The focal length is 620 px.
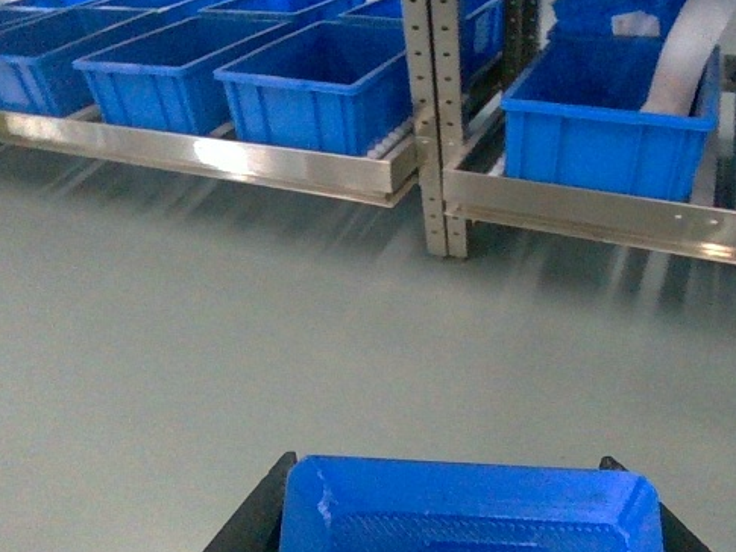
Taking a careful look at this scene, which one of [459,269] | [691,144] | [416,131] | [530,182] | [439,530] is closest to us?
[439,530]

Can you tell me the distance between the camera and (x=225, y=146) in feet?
4.74

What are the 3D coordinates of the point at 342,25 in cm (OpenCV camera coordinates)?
(-6.7, -66.6, 167.4)

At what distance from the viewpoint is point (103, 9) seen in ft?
6.92

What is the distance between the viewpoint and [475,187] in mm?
1194

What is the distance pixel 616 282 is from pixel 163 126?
1170 millimetres

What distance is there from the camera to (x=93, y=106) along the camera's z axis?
69.55 inches

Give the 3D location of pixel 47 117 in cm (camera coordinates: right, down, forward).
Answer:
(-86.3, -42.7, 172.4)

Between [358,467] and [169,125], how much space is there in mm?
1606

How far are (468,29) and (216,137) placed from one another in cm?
70.9

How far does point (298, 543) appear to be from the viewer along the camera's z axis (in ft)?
0.23

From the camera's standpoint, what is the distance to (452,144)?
1.32 metres

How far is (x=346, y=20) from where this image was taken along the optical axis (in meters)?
1.68

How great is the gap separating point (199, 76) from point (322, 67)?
387 mm

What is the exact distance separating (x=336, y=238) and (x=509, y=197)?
2.163 ft

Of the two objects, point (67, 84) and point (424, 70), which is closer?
point (424, 70)

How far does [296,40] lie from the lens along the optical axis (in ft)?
5.31

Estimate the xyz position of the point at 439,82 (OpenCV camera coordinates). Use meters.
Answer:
(0.142, -0.384, 1.235)

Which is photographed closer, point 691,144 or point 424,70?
point 691,144

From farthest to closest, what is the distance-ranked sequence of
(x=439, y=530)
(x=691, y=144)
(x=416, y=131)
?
(x=416, y=131)
(x=691, y=144)
(x=439, y=530)

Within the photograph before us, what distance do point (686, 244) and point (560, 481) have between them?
1.12 m

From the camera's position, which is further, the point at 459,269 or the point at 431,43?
the point at 459,269

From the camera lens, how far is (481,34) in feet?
5.66
